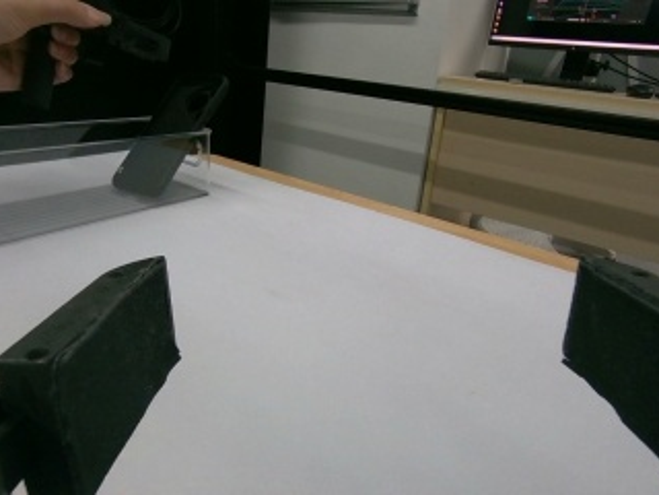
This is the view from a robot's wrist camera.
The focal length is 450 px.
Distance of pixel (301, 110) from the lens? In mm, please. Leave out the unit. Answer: 1767
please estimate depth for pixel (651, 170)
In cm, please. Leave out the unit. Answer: 120.6
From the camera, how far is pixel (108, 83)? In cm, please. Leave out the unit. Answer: 122.4
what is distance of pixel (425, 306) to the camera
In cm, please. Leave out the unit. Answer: 32.6
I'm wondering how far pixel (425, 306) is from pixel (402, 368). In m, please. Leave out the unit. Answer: 0.079
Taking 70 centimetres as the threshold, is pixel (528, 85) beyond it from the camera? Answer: Yes.
